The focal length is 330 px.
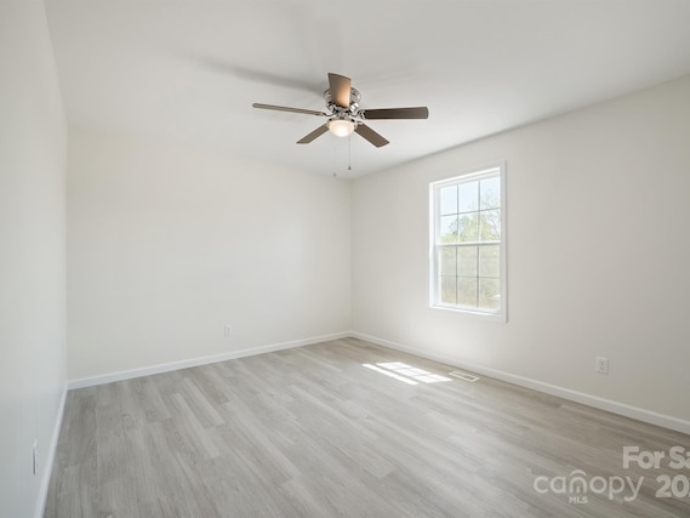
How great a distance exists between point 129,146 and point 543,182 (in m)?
4.37

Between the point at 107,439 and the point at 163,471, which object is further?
the point at 107,439

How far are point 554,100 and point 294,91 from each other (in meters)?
2.19

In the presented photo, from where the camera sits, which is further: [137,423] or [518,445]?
[137,423]

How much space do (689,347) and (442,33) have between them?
9.31ft

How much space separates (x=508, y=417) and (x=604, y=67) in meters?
2.74

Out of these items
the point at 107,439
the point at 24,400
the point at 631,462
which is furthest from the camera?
the point at 107,439

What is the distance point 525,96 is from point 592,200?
1.09 metres

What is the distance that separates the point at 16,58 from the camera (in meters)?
1.35

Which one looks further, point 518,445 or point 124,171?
point 124,171

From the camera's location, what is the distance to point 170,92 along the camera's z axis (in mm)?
2759

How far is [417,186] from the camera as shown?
4430mm

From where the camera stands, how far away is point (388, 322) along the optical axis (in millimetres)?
4891

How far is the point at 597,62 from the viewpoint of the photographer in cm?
222

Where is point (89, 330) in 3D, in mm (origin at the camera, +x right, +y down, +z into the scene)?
(-2603, 732, 3508)

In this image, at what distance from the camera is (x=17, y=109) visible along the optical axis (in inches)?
54.1

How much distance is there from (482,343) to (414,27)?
3.10m

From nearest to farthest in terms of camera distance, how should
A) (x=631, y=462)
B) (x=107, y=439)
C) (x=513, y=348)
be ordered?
1. (x=631, y=462)
2. (x=107, y=439)
3. (x=513, y=348)

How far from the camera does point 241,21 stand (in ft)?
6.38

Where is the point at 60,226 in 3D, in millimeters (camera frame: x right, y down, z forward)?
(-2378, -274, 2889)

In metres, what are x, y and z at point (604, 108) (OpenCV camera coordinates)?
(2.23, -1.29, 2.73)

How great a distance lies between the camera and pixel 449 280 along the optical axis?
4158 millimetres

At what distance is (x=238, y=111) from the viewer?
3056 mm
